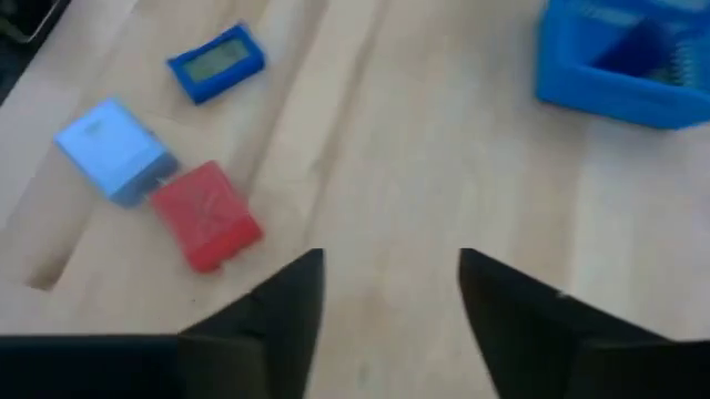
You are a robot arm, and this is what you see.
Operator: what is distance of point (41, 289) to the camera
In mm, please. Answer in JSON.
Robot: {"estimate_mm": 220}
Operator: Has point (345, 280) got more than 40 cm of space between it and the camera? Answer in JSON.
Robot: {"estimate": false}
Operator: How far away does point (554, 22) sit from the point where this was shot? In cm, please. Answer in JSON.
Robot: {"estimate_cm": 26.9}
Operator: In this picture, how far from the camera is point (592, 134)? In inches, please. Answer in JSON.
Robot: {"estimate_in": 11.9}
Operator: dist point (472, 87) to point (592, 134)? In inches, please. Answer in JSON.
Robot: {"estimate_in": 4.4}
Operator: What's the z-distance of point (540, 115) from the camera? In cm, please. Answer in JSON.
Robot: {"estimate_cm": 30.1}
